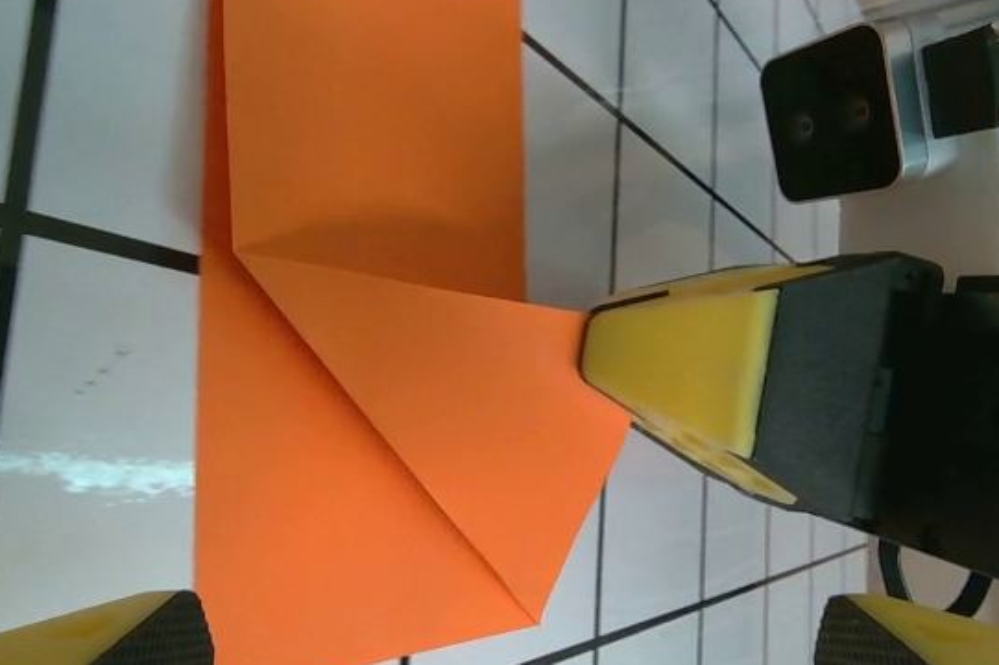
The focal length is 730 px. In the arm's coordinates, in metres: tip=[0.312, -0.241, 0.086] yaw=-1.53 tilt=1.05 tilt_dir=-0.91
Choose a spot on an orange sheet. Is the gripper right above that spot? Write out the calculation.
Orange sheet: at (409, 447)
Spot straight below the gripper: (179, 556)
Gap right in the image ~ 0.040 m
Gap up in the image ~ 0.019 m
Image right, in the arm's axes = (cos(yaw), sin(yaw)) = (cos(-1.53), sin(-1.53)) = (0.041, -0.999)
Image up, in the arm's axes = (-sin(yaw), cos(yaw)) = (0.999, 0.041)
Move = gap right * image right + gap up * image up = 0.040 * (0.041, -0.999) + 0.019 * (0.999, 0.041) = (0.021, -0.039) m
New position = tip + move = (0.312, -0.241) + (0.021, -0.039) = (0.333, -0.280) m
Distance to move = sqrt(0.021**2 + (-0.039)**2) = 0.044 m
Lined up (within 0.02 m)? 0.044 >= 0.02, so no
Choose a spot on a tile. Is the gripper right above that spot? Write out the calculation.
Tile: at (130, 24)
Spot straight below the gripper: (179, 556)
Gap right in the image ~ -0.014 m
Gap up in the image ~ 0.099 m
Image right, in the arm's axes = (cos(yaw), sin(yaw)) = (cos(-1.53), sin(-1.53)) = (0.041, -0.999)
Image up, in the arm's axes = (-sin(yaw), cos(yaw)) = (0.999, 0.041)
Move = gap right * image right + gap up * image up = -0.014 * (0.041, -0.999) + 0.099 * (0.999, 0.041) = (0.098, 0.018) m
New position = tip + move = (0.312, -0.241) + (0.098, 0.018) = (0.410, -0.223) m
Distance to move = sqrt(0.098**2 + 0.018**2) = 0.100 m
Lined up (within 0.02 m)? 0.100 >= 0.02, so no
